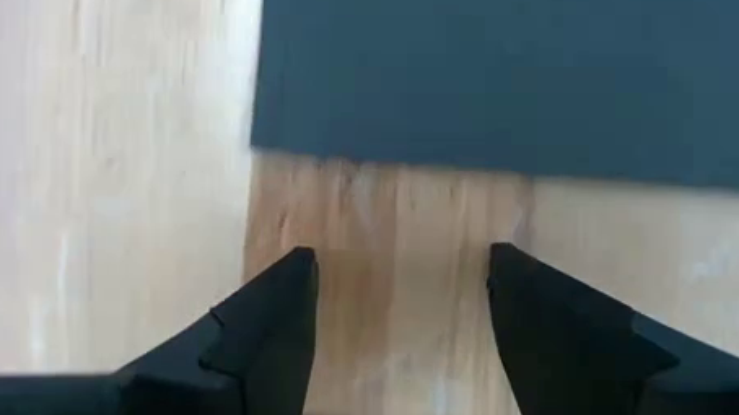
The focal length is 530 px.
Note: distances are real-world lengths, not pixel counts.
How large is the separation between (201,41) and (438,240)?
6.6 cm

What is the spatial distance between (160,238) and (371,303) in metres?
0.05

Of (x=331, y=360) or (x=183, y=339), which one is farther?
(x=331, y=360)

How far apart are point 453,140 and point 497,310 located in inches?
1.36

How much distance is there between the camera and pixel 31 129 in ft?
0.38

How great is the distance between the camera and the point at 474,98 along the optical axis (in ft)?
0.35

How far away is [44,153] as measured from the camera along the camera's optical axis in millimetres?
116

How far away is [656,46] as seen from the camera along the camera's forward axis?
10.3cm

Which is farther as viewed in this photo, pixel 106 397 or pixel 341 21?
pixel 341 21

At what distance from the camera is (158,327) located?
4.62 inches

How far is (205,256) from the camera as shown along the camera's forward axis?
115 millimetres

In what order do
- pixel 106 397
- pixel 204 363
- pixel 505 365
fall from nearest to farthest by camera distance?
pixel 106 397 → pixel 204 363 → pixel 505 365

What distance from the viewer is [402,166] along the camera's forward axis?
4.31 inches

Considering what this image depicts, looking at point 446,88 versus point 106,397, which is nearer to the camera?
point 106,397

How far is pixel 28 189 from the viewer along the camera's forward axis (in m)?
0.12

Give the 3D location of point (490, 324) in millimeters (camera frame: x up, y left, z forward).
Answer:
(-24, -25, 112)

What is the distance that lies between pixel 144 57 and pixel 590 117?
9.4 centimetres

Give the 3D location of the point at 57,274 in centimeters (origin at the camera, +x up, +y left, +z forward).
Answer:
(-1.5, 7.1, 11.8)

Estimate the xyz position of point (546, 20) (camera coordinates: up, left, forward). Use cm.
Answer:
(3.8, -3.5, 10.4)

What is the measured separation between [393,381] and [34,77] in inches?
4.07

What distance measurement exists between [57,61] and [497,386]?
119mm

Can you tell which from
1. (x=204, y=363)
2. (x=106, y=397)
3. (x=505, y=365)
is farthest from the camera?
(x=505, y=365)

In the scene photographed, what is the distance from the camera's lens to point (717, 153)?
0.342 feet
